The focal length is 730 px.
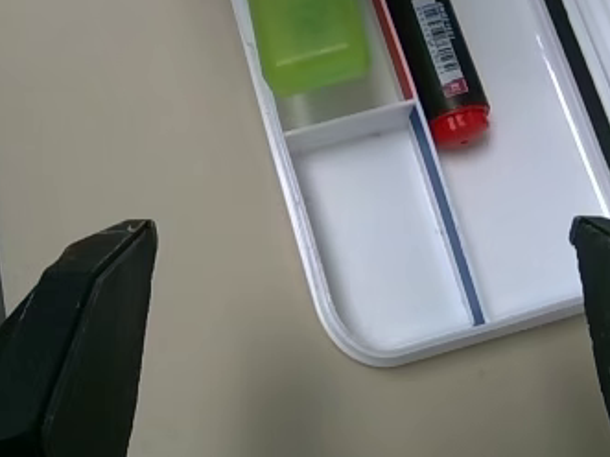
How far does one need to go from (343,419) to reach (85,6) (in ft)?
0.458

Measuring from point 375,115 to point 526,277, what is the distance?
0.057 metres

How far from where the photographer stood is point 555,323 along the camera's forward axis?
0.190 m

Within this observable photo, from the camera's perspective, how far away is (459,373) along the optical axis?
0.188 meters

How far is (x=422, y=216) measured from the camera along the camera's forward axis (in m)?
0.193

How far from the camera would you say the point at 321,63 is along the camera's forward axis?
0.171 metres

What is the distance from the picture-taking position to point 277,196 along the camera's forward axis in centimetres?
19.9

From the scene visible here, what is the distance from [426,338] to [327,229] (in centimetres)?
3.8

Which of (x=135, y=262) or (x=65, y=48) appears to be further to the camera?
(x=65, y=48)

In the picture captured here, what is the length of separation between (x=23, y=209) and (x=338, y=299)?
0.090 m

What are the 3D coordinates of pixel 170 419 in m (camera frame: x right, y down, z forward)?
(-0.034, 0.048, 0.186)

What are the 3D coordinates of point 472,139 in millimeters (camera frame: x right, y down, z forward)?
(46, -24, 197)

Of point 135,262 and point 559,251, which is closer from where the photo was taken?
point 135,262

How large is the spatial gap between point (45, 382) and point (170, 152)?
12.9 centimetres

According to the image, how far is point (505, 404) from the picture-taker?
18.5 cm

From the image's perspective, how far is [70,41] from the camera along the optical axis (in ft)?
0.692

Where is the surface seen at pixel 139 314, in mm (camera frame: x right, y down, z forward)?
(-25, 13, 112)

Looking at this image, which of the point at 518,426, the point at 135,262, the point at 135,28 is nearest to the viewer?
the point at 135,262

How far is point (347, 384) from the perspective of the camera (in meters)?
0.187

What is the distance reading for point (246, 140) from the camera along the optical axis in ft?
0.667

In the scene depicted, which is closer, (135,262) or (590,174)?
(135,262)

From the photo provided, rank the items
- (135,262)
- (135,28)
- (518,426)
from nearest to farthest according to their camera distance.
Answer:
1. (135,262)
2. (518,426)
3. (135,28)
